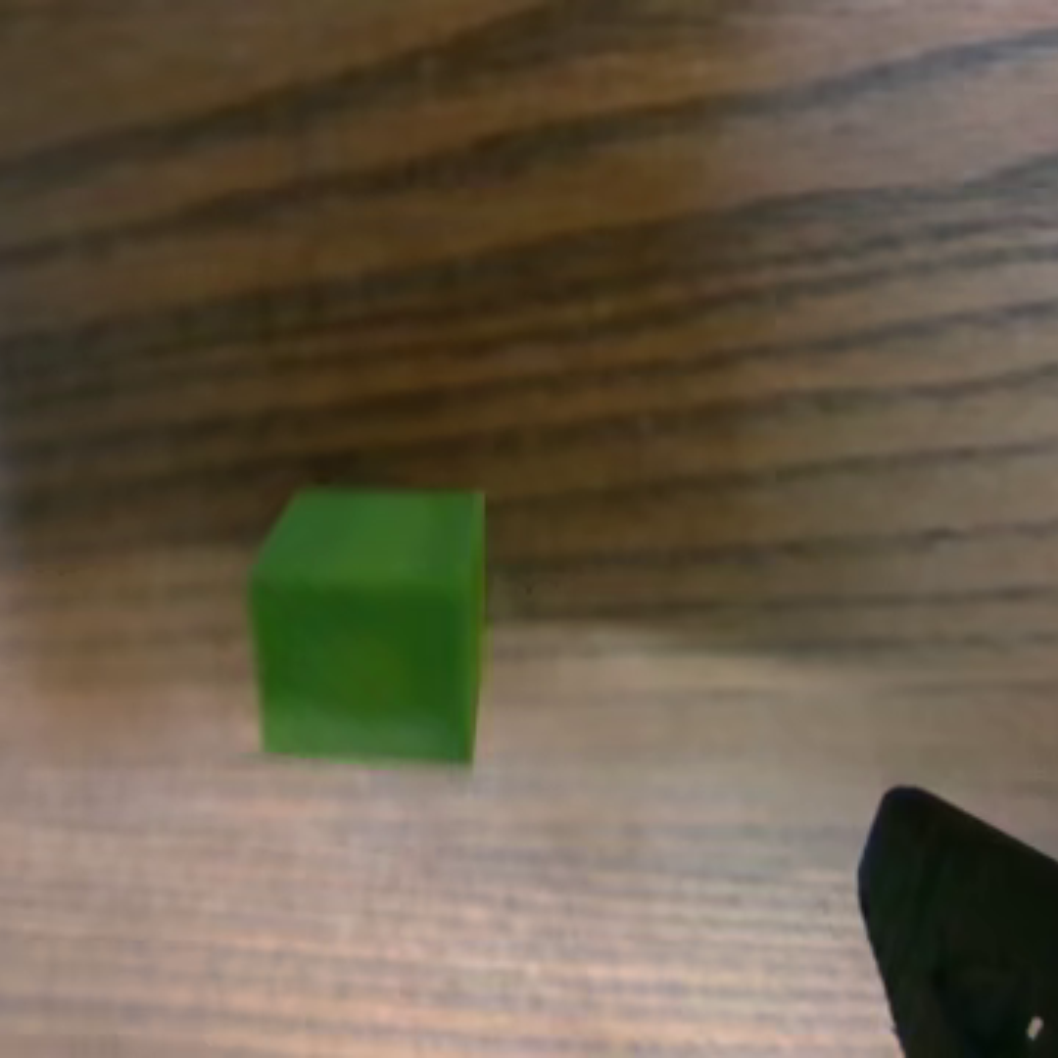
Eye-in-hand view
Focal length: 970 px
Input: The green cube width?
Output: 26 millimeters
